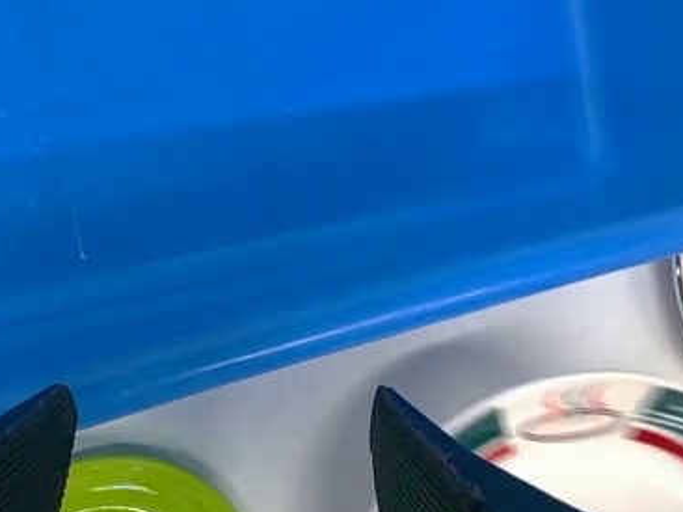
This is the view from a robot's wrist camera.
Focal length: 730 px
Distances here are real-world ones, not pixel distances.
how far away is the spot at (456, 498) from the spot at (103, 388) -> 12.8cm
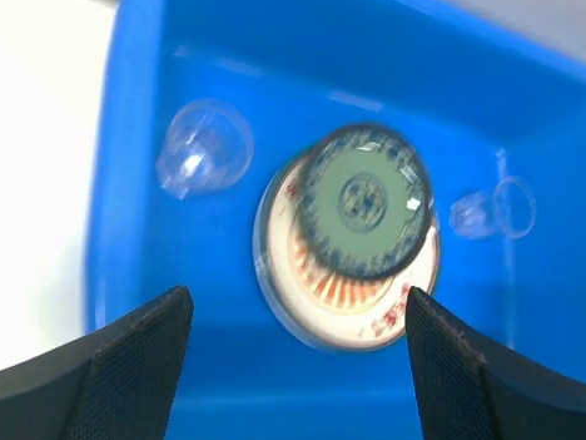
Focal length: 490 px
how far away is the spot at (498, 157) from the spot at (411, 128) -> 14.3cm
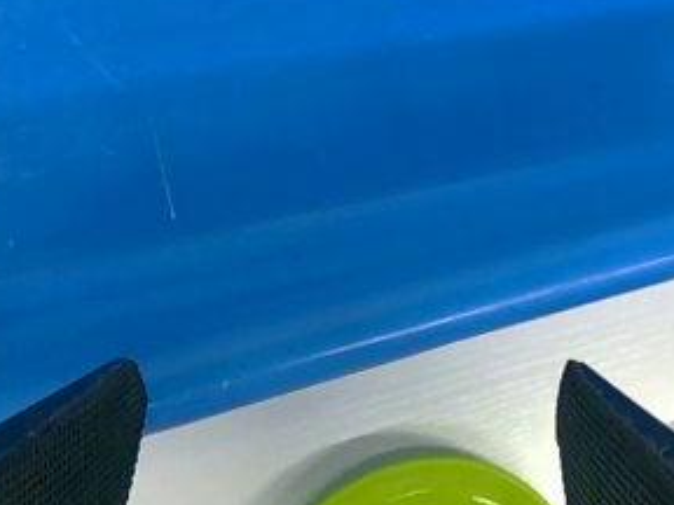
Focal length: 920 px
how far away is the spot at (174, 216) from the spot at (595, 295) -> 17.0cm
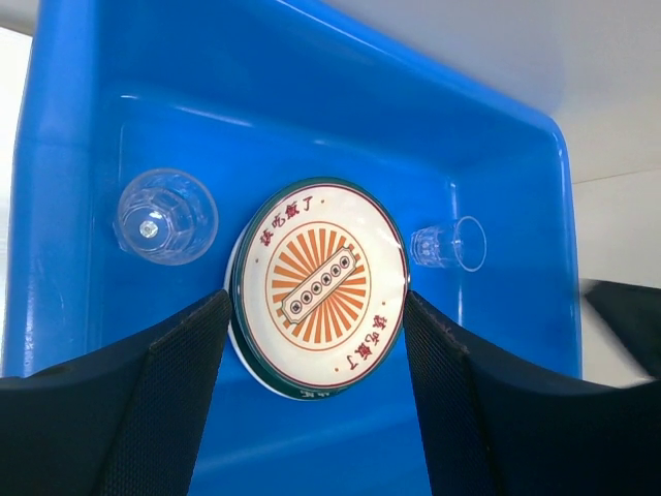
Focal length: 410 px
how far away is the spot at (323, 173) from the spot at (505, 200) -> 24.7cm
